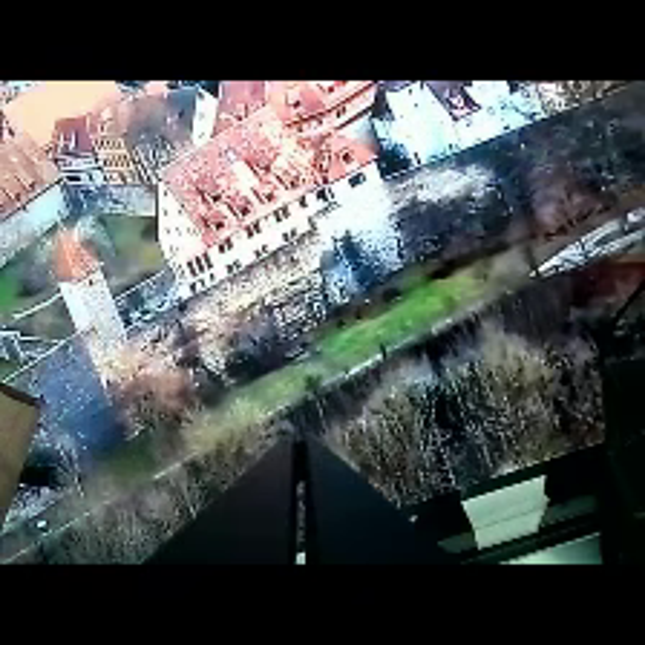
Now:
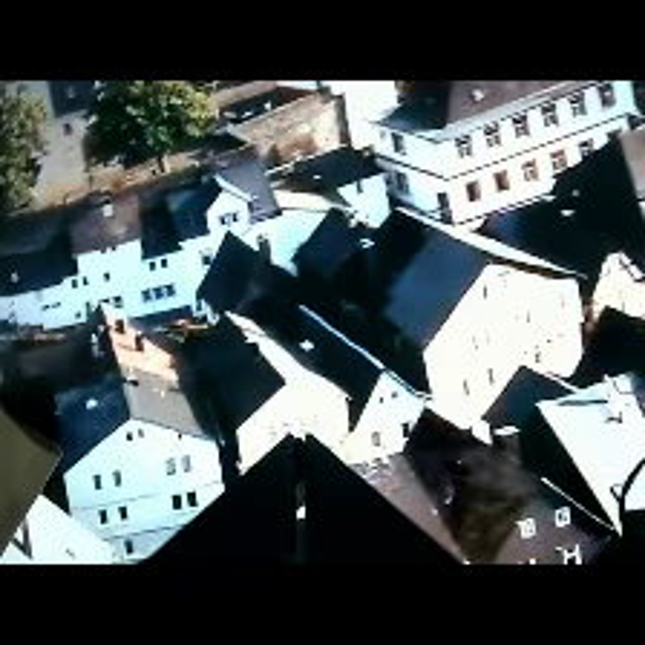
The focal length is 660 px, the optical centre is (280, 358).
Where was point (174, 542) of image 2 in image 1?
on the gripper
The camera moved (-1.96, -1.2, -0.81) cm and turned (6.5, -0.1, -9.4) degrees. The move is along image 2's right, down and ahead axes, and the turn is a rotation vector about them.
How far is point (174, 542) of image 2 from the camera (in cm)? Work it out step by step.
In image 1: it moves with the camera, so can't triangulate
Depth ≈ 10.8 cm
